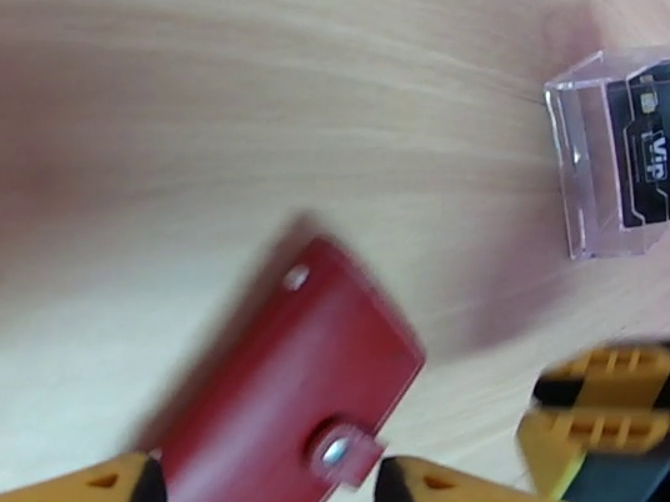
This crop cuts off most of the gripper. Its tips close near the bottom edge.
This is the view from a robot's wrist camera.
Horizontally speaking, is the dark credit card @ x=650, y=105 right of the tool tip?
yes
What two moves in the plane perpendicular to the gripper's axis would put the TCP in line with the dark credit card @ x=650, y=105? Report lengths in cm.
21.7 cm right and 3.8 cm up
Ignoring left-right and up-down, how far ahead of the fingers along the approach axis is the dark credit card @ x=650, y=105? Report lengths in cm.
approx. 17.1 cm
